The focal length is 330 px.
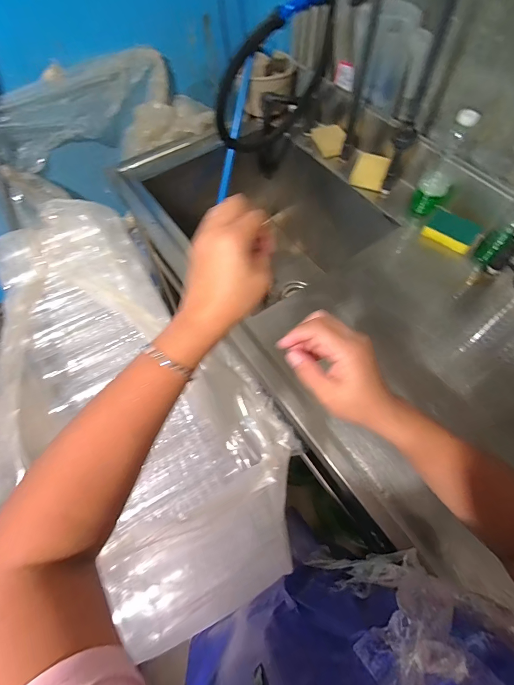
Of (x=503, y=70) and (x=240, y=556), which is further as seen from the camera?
(x=503, y=70)

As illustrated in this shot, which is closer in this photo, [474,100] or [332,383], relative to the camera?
[332,383]

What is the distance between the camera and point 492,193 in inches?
26.63

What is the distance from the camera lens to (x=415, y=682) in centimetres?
19.4

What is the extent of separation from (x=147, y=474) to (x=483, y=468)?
37.8 centimetres

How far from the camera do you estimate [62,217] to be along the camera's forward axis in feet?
1.917

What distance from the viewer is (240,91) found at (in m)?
0.869

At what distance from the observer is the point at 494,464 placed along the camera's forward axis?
1.127 feet

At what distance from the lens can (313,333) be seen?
12.07 inches

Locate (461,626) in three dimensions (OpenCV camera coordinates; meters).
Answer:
(0.146, 0.202, 0.237)

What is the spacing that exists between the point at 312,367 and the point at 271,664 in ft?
0.730

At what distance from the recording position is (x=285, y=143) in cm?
97.4

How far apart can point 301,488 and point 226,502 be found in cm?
95.7

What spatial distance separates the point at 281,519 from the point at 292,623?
0.362 ft

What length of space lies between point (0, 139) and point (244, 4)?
75.8 centimetres

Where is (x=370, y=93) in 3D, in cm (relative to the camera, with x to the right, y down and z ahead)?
(29.0, -63.5, 84.7)

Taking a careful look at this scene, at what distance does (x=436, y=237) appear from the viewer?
73.6 cm

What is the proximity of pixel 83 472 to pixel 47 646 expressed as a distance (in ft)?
0.301

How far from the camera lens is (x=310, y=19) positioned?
3.113 feet

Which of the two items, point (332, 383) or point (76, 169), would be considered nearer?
point (332, 383)

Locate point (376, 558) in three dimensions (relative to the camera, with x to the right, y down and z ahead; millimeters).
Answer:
(148, 267, 412)

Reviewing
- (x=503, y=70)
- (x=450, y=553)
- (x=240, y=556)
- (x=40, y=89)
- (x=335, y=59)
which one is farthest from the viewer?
(x=335, y=59)

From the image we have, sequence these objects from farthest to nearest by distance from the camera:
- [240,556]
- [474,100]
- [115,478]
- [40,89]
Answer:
1. [40,89]
2. [474,100]
3. [240,556]
4. [115,478]
